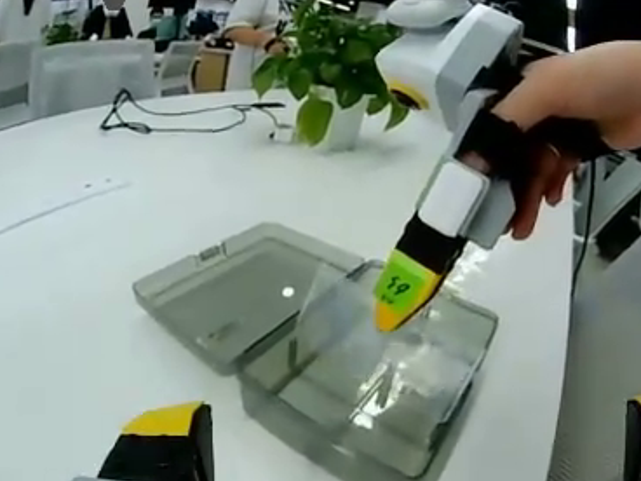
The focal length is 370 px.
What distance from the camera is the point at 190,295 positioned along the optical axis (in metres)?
0.262

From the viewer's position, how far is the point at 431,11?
0.512ft

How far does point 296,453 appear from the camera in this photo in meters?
0.190

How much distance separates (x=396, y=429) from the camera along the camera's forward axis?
208 millimetres

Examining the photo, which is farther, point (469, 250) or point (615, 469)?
point (469, 250)

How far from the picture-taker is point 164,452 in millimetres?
74

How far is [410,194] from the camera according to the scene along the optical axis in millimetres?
580

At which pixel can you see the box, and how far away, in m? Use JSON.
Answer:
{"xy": [216, 286], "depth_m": 0.279}

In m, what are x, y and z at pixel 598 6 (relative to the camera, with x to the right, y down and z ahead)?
(3.325, -3.165, 2.995)

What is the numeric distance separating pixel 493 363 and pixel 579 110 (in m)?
0.215

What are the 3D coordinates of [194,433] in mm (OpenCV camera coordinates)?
(-38, 51, 87)

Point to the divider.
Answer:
(324, 326)

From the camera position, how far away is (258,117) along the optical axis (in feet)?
2.995

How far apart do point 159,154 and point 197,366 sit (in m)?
0.464

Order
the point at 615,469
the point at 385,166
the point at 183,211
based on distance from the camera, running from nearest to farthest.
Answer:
the point at 615,469 → the point at 183,211 → the point at 385,166

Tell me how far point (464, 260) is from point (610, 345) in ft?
0.669

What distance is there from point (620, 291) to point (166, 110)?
1022 mm

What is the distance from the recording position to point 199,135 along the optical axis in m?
0.713

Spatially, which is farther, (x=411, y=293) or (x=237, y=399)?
(x=237, y=399)
